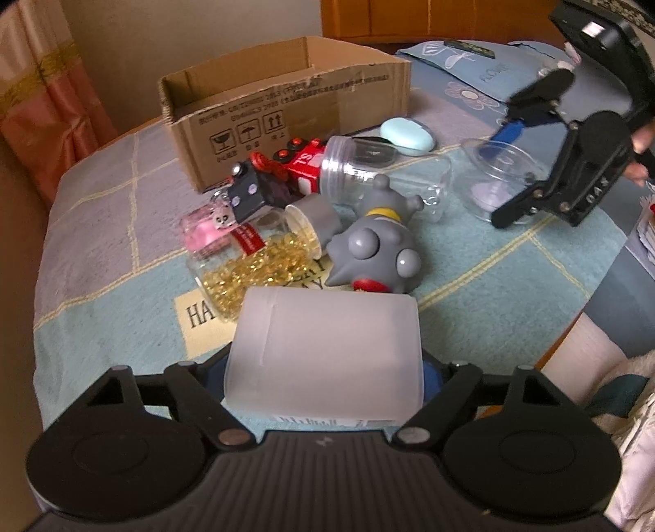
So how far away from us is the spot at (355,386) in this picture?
0.111 m
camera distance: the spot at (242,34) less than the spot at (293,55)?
no
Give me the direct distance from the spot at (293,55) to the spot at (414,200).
0.396 m
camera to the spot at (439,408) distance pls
0.069 m
